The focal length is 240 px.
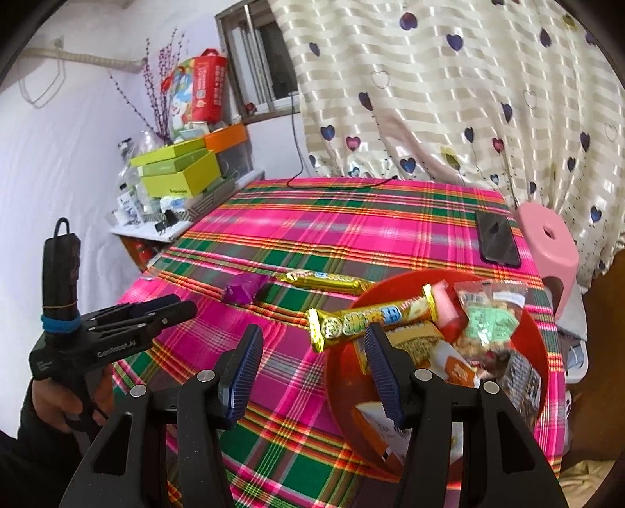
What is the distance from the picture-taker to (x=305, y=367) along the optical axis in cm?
24.4

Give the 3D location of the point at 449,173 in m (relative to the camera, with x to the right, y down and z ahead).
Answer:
(0.366, -0.245, 0.529)

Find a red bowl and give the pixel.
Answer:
(344, 375)

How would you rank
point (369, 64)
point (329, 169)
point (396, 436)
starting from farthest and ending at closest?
1. point (329, 169)
2. point (369, 64)
3. point (396, 436)

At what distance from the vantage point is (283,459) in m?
0.17

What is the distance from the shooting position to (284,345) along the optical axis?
27.0 centimetres

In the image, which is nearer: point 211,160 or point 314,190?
point 314,190

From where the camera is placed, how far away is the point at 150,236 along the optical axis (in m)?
0.66

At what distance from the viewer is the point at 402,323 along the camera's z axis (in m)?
0.20

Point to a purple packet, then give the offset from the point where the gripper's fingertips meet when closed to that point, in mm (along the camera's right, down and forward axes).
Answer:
(242,288), offset (-97, -5, 190)

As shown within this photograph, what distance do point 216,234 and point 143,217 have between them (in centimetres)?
49.3

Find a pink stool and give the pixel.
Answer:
(547, 238)

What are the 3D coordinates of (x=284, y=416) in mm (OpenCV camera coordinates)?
(-27, 149, 203)

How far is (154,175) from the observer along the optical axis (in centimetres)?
61.8

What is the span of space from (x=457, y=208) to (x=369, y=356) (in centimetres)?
46.1

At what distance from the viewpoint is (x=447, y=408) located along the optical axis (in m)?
0.06

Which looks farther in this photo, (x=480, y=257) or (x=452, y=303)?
(x=480, y=257)

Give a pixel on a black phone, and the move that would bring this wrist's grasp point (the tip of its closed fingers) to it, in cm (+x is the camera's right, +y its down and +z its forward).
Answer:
(498,238), offset (32.3, -8.4, 19.5)

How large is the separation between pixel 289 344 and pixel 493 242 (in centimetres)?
36.1

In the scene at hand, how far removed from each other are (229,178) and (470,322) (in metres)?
0.80

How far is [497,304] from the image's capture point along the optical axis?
17.5 cm
